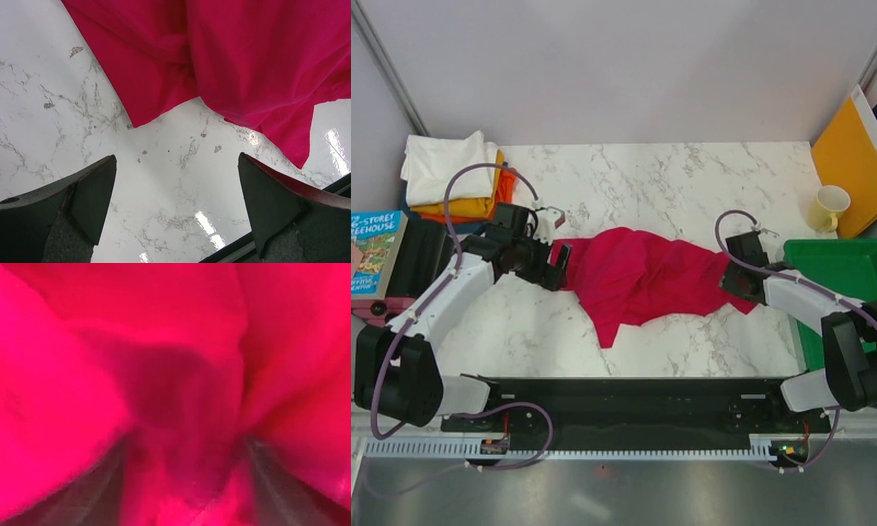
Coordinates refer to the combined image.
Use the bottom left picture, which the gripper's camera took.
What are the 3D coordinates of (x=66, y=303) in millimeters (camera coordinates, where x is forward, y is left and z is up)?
(134, 31, 26)

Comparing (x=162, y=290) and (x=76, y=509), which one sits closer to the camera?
(x=76, y=509)

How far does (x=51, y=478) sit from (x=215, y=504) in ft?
0.175

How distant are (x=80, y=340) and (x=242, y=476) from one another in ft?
0.218

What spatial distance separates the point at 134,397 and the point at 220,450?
0.031 m

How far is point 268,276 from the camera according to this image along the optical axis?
0.434 feet

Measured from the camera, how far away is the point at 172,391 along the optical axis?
0.137 m

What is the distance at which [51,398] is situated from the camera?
0.141 metres

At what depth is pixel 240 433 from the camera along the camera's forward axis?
0.142 meters

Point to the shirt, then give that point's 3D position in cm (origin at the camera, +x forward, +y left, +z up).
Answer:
(172, 295), at (13.4, 0.1, 2.9)

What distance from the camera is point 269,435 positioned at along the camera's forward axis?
0.465ft

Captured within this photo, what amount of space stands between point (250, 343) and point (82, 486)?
0.066 m

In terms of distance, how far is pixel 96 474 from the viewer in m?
0.108

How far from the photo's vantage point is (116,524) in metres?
0.103

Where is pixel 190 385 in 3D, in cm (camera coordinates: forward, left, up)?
(13.6, -0.4, 0.3)

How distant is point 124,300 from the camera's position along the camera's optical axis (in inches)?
5.28

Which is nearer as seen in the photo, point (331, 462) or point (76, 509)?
point (76, 509)
